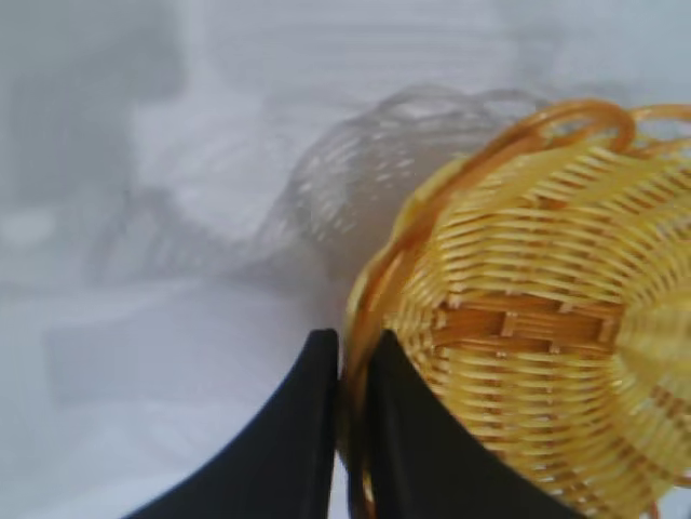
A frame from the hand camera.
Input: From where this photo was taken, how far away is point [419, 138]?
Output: roughly 204mm
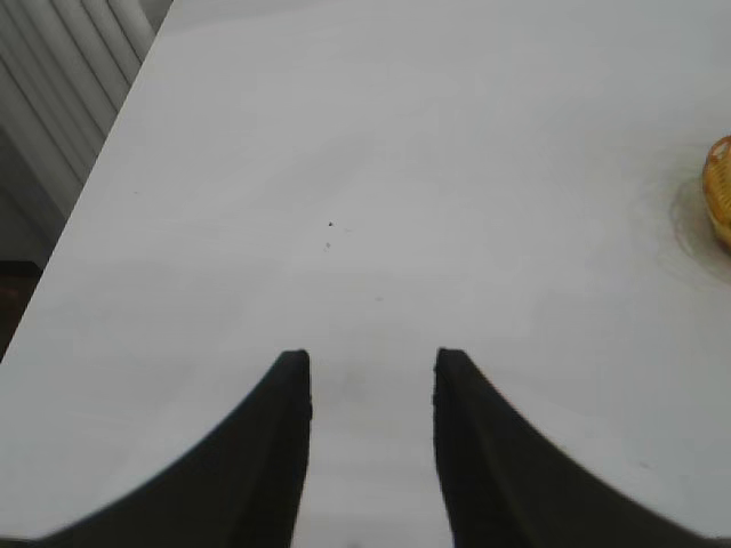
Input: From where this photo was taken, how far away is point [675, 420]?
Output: roughly 356mm
